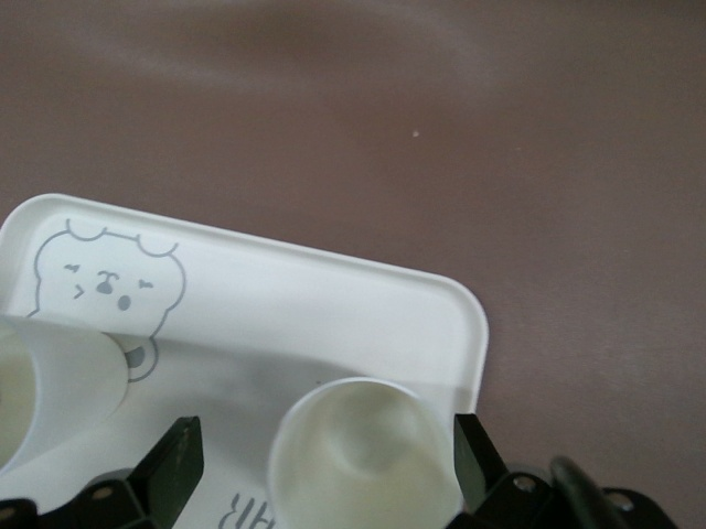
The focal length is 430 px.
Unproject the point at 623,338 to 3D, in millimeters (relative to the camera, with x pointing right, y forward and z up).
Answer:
(155, 245, -42)

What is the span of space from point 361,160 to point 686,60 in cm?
21.4

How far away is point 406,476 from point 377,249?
0.131 m

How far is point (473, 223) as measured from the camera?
261mm

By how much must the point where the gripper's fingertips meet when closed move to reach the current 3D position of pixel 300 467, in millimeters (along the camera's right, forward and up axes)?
(-21, 80, -56)

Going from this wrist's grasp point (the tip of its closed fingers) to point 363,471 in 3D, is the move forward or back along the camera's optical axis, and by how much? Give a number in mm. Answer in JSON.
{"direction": "forward", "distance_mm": 77}

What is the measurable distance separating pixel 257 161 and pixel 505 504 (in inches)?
9.36

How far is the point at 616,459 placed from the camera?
0.777 ft

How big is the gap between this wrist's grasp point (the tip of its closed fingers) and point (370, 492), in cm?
10.2

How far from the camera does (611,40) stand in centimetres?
27.1

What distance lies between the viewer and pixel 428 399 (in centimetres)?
24.4

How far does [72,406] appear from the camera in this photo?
20.5cm

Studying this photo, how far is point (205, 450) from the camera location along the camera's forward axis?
24.9 cm

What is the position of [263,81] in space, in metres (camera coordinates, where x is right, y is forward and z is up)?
(-0.062, 0.283, 0.124)

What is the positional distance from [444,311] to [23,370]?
0.682ft

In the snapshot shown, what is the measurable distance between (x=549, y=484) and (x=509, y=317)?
155 mm

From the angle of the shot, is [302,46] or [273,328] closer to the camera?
[273,328]

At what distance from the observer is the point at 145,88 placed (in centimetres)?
28.9

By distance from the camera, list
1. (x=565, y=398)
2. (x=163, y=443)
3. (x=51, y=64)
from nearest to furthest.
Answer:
(x=163, y=443) < (x=565, y=398) < (x=51, y=64)

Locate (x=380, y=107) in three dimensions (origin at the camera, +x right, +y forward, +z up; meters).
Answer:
(0.016, 0.275, 0.103)

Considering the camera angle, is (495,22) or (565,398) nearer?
(565,398)

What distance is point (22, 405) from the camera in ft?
0.597

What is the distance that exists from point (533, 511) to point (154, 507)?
0.317 feet

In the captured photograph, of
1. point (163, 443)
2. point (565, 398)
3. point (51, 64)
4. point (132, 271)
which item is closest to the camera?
point (163, 443)

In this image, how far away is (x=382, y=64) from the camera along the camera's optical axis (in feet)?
0.917

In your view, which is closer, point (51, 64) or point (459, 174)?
point (459, 174)

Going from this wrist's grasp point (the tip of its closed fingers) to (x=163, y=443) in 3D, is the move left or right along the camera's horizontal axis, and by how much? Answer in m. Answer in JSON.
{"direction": "left", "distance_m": 0.047}
